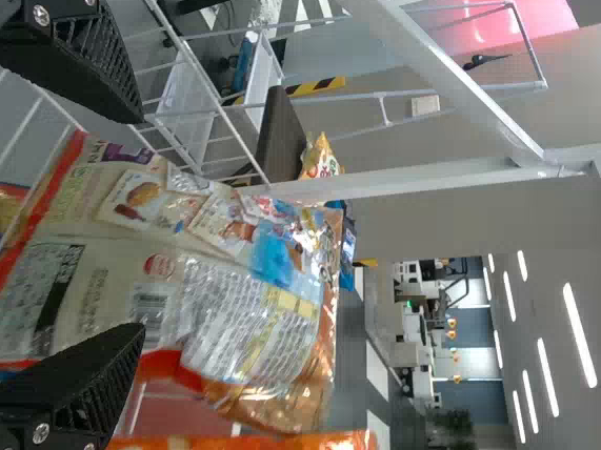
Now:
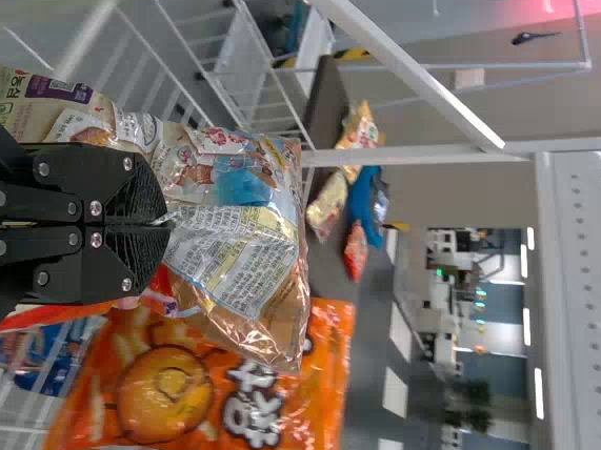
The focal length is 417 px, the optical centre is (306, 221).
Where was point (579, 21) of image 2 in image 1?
[528, 43]
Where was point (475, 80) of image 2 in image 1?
[432, 106]
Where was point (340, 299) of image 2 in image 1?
hidden
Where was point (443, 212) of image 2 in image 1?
[411, 245]
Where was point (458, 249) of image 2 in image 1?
[423, 278]
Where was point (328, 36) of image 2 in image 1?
[277, 72]
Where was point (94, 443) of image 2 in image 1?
out of view
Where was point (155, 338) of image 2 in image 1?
out of view
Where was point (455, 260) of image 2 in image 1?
[422, 289]
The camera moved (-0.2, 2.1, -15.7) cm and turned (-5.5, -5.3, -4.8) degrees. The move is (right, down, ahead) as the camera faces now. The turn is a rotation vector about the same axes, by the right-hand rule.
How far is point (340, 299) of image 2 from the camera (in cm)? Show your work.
Same point in image 1: hidden, so can't triangulate
Depth by eye ≈ 147.1 cm
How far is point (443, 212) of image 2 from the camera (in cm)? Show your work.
Same point in image 1: (411, 245)
Lens distortion: small
With the camera's turn undone = (411, 245) rotated by (5.5, 5.3, 4.8) degrees = (452, 216)
Disparity in x = 452 - 443 = 9 px, too small to triangulate
Depth by eye ≈ 222.4 cm
